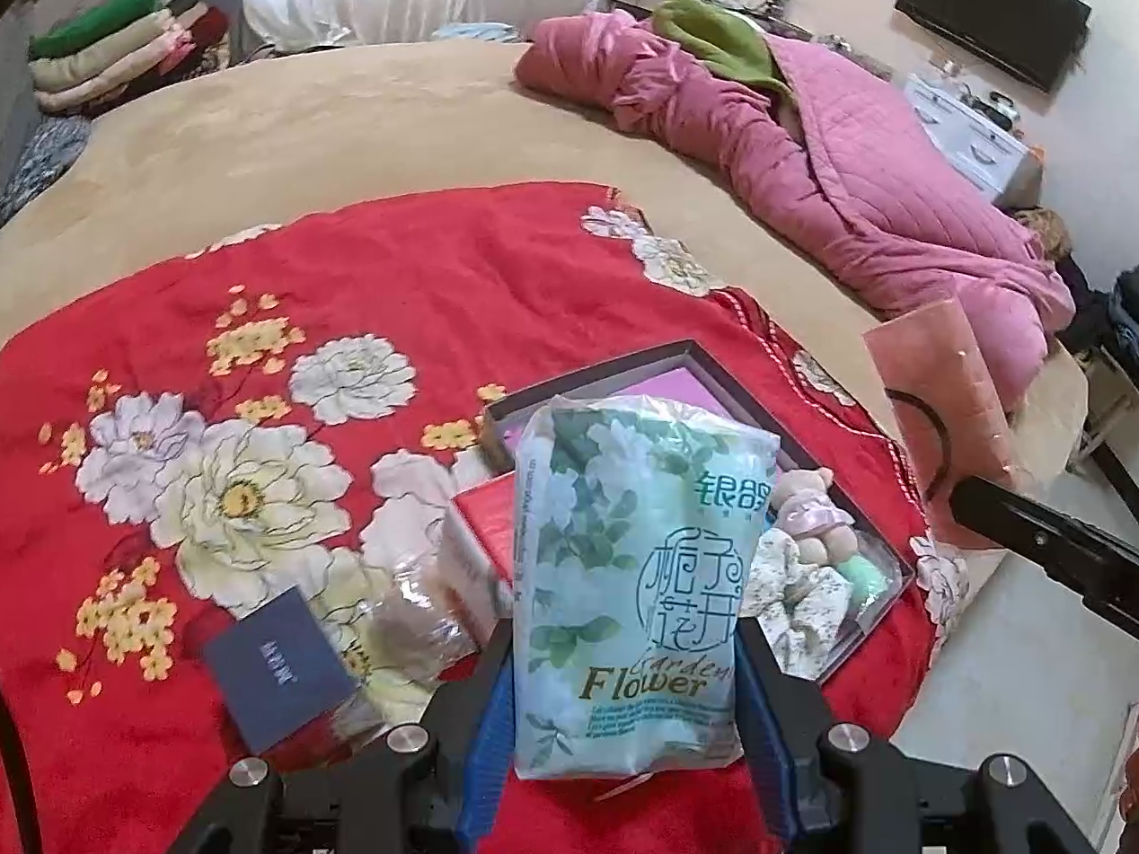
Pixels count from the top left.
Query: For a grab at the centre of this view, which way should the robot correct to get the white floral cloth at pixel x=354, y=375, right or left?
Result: left
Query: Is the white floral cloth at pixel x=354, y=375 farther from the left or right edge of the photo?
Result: right
